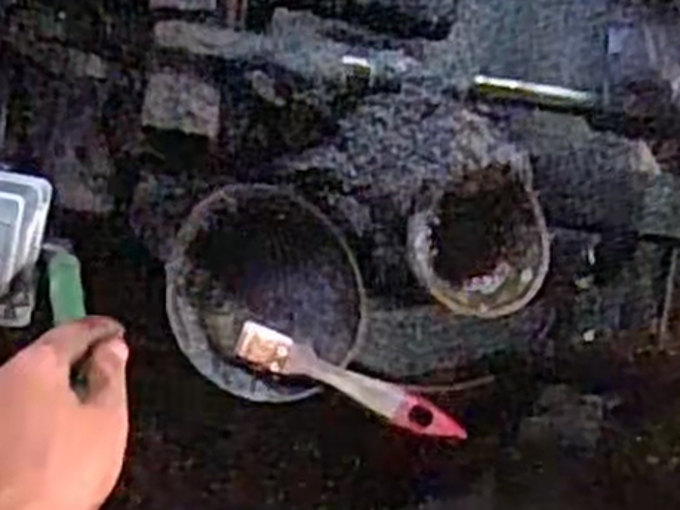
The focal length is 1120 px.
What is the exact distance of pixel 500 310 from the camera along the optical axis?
2.160 feet

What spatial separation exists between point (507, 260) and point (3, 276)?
291mm

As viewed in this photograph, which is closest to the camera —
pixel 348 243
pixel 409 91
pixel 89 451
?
pixel 89 451

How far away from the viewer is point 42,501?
467 millimetres

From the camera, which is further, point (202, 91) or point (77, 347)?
point (202, 91)

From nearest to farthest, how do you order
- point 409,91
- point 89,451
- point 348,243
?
1. point 89,451
2. point 409,91
3. point 348,243

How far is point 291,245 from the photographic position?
2.220 ft

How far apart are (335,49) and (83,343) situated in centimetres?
20.3

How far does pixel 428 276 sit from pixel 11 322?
0.797ft

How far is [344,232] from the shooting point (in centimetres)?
66.6

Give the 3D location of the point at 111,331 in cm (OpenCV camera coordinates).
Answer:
(-11.5, 3.8, 57.0)

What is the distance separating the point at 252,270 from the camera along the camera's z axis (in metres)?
0.676

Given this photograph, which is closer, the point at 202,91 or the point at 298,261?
the point at 202,91

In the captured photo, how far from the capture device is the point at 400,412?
644 millimetres

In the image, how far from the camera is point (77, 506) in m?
0.482

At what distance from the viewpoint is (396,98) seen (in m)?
0.609

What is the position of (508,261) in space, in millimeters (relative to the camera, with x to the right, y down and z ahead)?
(100, 4, 667)

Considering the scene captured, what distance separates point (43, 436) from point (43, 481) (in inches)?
0.88

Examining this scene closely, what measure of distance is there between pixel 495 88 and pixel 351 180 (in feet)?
0.314

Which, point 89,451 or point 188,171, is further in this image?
point 188,171

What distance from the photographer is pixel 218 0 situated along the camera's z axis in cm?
60.7

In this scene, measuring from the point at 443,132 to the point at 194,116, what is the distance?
0.448ft

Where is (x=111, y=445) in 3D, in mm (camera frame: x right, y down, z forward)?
(-104, 86, 515)
